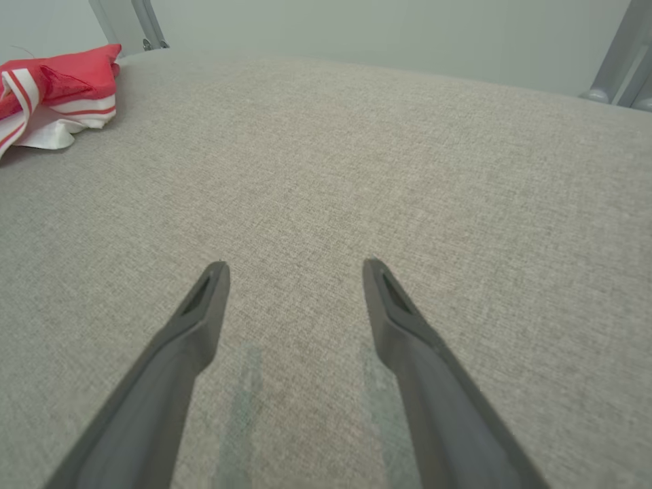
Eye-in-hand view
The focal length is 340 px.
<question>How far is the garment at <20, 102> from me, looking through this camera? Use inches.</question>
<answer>9.0</answer>
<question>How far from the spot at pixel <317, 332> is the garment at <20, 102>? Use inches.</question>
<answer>11.5</answer>
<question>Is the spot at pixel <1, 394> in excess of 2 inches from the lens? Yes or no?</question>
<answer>yes</answer>
